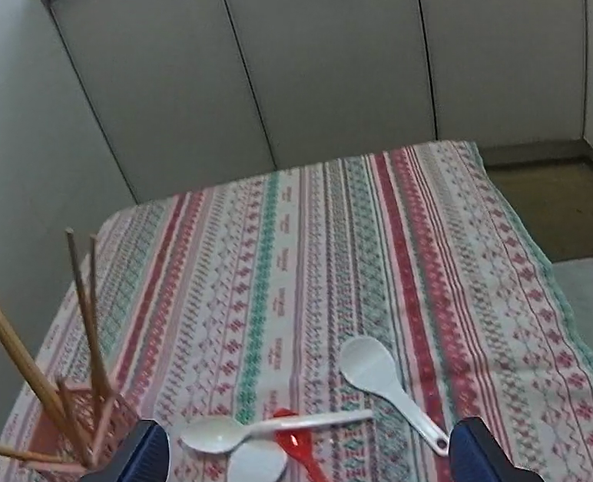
which is nearer, the spot at pixel x=348, y=51 or the spot at pixel x=483, y=291
spot at pixel x=483, y=291
Along the viewing direction, how far away is the spot at pixel x=117, y=432? [millimetres] Leave out the unit.
316
Guess how far the spot at pixel x=329, y=480 is from the lens. [millimetres] Leave out the unit.
333
Estimate depth: the spot at pixel x=296, y=260. [millimetres] Leave out the unit.
561
Which of the two, the spot at pixel x=568, y=193 or the spot at pixel x=318, y=177, is further from the camera?
spot at pixel x=568, y=193
dist the spot at pixel x=483, y=291 to the spot at pixel x=318, y=177? [millimetres] Leave out the unit.
328
